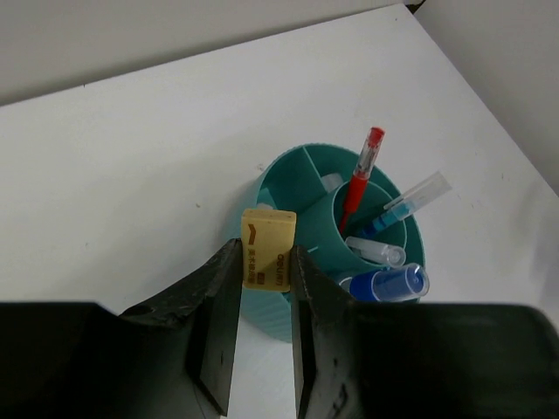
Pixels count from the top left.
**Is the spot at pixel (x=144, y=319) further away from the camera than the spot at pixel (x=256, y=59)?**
No.

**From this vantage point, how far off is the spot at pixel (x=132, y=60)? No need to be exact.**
13 inches.

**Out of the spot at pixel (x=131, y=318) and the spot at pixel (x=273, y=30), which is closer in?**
The spot at pixel (x=131, y=318).

